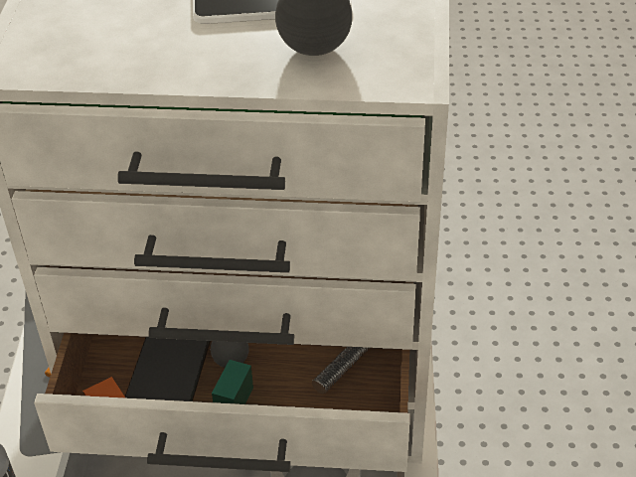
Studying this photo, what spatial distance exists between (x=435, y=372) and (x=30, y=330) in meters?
1.106

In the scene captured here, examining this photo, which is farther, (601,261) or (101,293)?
(601,261)

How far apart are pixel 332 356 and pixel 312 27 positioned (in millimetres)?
453

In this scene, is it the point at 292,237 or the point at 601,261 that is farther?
the point at 601,261

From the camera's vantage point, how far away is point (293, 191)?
1.004 metres

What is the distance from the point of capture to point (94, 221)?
105.1cm

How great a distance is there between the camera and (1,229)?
8.862ft

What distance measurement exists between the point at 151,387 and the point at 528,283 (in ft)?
4.783

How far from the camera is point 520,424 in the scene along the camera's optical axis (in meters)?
2.266

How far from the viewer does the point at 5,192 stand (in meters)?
1.050

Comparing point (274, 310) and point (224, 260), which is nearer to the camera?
point (224, 260)

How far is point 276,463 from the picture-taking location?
111.7 centimetres

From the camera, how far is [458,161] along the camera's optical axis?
2.837m

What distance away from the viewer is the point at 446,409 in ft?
7.534

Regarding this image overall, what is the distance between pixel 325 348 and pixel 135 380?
0.706 ft

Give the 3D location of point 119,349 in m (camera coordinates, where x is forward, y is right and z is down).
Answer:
(1.286, -0.226, 0.127)

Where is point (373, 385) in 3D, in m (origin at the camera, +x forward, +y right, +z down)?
(1.242, 0.061, 0.162)
